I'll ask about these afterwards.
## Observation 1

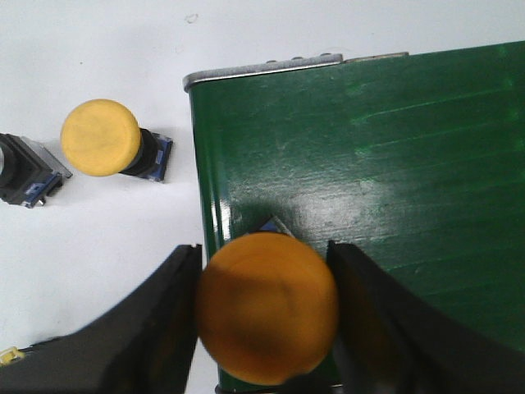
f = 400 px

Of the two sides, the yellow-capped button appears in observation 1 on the left.
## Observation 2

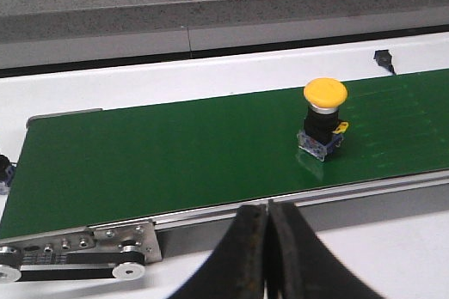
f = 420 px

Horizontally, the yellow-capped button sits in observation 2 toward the right.
